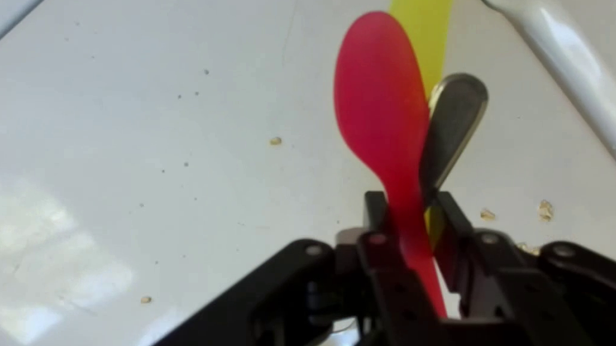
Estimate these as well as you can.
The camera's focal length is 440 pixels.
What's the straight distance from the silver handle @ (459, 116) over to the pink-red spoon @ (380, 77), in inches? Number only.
1.4
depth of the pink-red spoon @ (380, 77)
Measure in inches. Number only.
6.8
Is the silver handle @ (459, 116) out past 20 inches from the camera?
No
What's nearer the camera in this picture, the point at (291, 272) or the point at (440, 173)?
point at (291, 272)
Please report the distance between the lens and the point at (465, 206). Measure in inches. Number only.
11.0
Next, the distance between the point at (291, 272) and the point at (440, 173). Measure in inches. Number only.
3.4
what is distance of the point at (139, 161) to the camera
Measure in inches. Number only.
10.3
